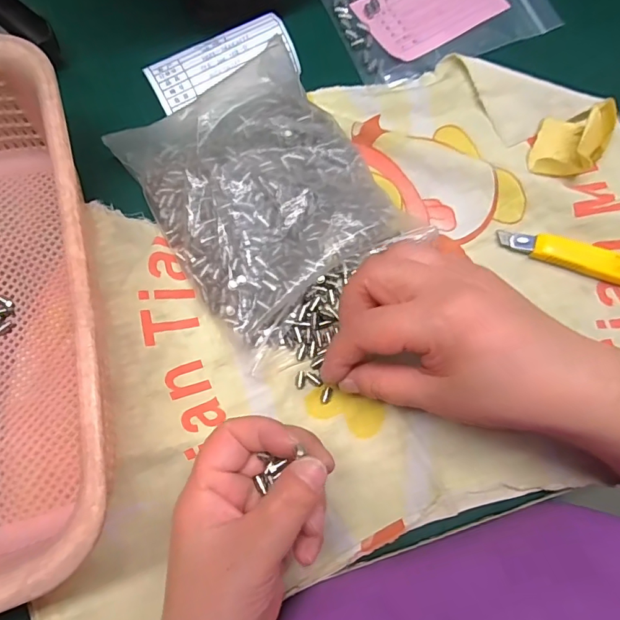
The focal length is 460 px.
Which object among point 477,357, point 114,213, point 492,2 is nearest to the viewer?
point 477,357

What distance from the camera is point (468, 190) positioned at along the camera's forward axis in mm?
313

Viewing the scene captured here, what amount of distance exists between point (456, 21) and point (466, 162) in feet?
0.43

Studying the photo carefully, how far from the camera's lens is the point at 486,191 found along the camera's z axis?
31.4cm

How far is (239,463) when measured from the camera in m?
0.22

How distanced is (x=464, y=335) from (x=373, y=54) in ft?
0.81

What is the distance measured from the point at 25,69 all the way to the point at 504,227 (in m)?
0.30

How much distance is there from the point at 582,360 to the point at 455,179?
148 millimetres

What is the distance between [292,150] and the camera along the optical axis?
1.006ft

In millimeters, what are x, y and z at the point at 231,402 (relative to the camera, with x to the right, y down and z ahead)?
(-47, 56, 269)

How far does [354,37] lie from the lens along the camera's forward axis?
358 millimetres

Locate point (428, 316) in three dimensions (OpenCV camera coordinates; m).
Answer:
(0.053, 0.004, 0.210)

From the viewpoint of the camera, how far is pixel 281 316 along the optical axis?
0.920 feet

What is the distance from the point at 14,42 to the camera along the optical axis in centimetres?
25.4

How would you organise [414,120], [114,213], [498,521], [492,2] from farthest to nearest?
[492,2], [414,120], [114,213], [498,521]

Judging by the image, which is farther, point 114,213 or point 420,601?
point 114,213

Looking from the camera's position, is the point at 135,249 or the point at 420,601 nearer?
the point at 420,601

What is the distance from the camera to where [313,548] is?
0.20 metres

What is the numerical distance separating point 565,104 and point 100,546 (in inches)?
15.92

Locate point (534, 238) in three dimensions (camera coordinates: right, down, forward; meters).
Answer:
(0.139, -0.043, 0.301)

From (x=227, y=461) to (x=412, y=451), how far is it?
109 mm

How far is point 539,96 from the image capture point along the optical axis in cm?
33.1
